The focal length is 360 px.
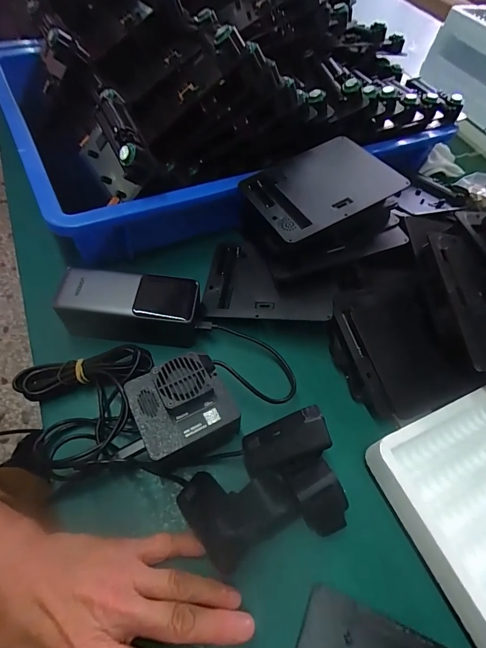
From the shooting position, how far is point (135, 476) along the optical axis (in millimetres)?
296

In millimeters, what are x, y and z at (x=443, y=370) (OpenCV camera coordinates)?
(201, 46, 356)

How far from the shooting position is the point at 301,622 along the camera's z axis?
25.5 centimetres

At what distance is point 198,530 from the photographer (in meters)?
0.268

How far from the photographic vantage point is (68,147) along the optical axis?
1.474ft

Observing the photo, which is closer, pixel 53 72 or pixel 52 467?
pixel 52 467

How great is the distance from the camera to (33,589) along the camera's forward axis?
22.0cm

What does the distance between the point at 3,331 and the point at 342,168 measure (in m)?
1.263

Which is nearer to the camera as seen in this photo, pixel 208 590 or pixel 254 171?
pixel 208 590

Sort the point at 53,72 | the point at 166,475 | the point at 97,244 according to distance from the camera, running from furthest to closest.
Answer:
the point at 53,72 → the point at 97,244 → the point at 166,475

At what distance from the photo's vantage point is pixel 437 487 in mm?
289

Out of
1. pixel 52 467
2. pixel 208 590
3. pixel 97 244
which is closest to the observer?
pixel 208 590

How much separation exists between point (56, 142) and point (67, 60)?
3.69 inches

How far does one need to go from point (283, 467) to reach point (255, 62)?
0.357 m

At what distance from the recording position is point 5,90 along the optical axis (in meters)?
0.443

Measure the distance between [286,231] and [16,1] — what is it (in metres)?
0.620

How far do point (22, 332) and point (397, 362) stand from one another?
124.5 cm

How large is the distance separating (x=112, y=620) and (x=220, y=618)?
6.8cm

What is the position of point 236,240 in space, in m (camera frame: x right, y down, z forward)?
(-0.008, -0.100, 0.427)

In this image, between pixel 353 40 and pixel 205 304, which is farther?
pixel 353 40

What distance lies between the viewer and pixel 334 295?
1.226 ft

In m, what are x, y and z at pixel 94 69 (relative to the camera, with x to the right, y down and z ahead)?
(-0.182, -0.311, 0.435)

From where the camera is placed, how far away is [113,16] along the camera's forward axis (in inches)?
21.05
